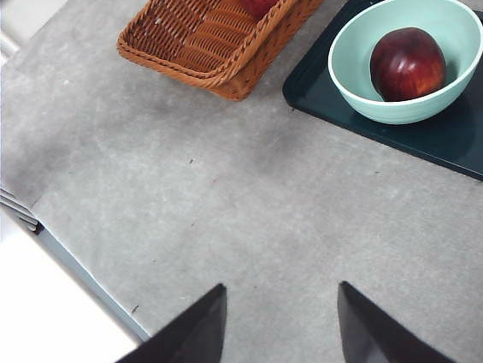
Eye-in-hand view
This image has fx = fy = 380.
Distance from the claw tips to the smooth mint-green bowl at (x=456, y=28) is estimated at 0.297 m.
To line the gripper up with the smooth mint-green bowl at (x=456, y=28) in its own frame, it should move 0.145 m to the right and 0.090 m up.
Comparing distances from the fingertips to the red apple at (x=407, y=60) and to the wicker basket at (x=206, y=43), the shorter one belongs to the red apple.
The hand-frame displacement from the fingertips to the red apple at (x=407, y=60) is 0.098 m to the right, 0.066 m up and 0.217 m forward.
